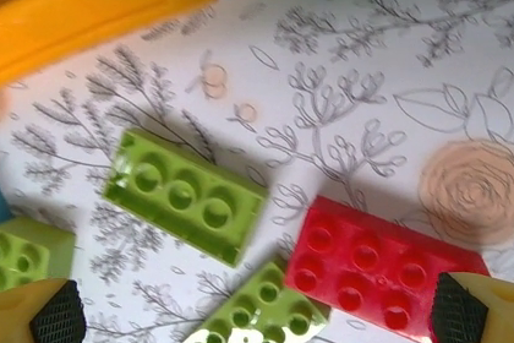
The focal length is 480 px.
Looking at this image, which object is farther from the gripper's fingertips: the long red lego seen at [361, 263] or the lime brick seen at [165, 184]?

the lime brick

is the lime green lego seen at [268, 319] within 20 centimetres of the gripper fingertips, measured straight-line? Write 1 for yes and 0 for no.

1

